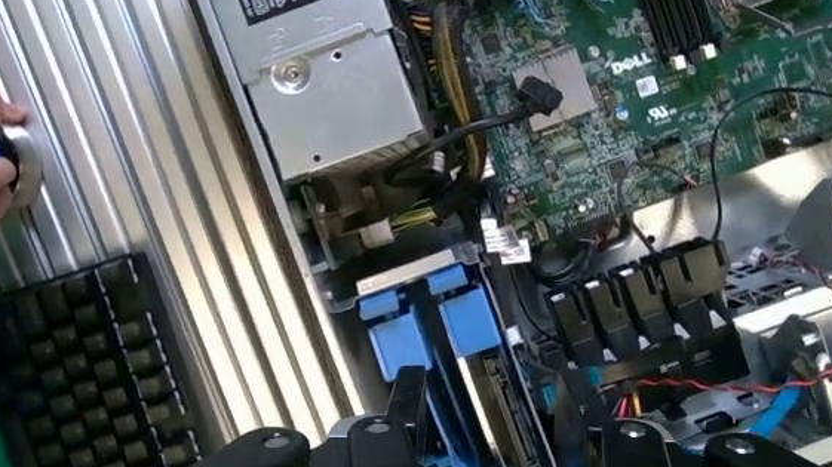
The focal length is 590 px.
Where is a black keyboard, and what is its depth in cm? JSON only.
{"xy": [97, 418], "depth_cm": 38.9}
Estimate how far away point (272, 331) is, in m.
0.418
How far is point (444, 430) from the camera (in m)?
0.288
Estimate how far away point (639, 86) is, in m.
0.389
